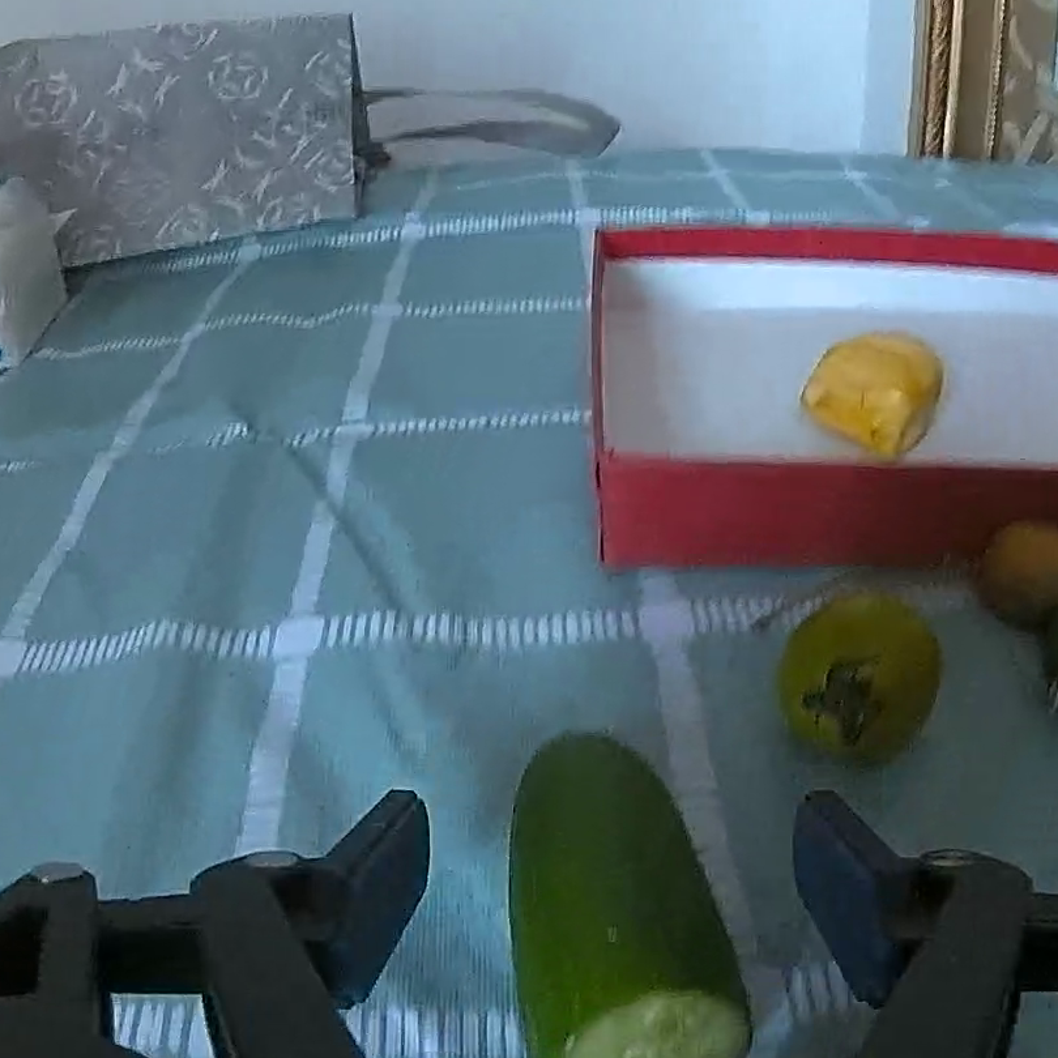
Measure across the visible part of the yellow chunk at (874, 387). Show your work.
True span ≈ 4.0 cm
Edge pixels: (817, 359), (931, 416)
Apparent span = √((931 − 817)² + (416 − 359)²) = 127 px
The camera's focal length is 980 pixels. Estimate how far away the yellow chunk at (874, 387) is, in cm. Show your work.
Distance from the camera = focal length × true span / apparent span = 980 × 4.0 / 127 = 30.9 cm
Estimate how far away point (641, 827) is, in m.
0.139
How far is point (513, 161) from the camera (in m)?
0.609
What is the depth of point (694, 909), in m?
0.126
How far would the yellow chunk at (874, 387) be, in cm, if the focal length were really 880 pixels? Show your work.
Distance from the camera = focal length × true span / apparent span = 880 × 4.0 / 127 = 27.7 cm
